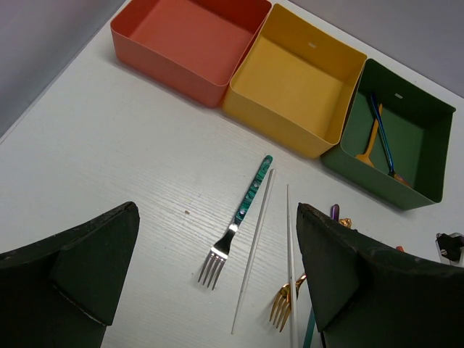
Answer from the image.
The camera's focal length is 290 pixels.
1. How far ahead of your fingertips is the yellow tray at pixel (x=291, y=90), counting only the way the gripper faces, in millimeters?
353 mm
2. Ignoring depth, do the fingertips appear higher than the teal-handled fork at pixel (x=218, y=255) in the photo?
yes
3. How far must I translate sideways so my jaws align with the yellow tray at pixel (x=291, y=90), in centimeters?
11.6 cm right
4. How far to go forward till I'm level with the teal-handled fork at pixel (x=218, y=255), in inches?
3.0 in
